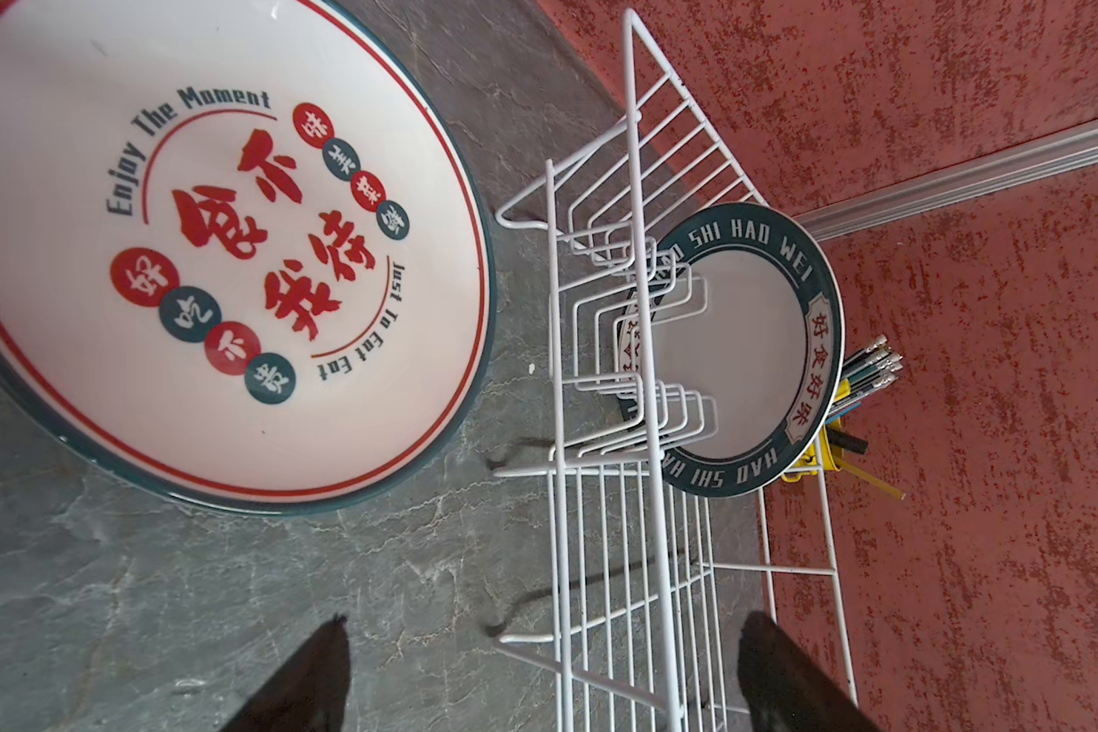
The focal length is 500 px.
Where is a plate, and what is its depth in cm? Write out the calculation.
Location: (197, 218)
Edge pixels: (14, 398), (374, 37)
Size in the image = sqrt((374 - 14)**2 + (398 - 37)**2) = 510 px
Physical size ~ 18.7 cm
Distance from the camera = focal length * physical size / size in the image = 500 * 18.7 / 510 = 18.3 cm
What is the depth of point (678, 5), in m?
0.428
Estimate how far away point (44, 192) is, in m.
0.142
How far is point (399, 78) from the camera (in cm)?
24.1
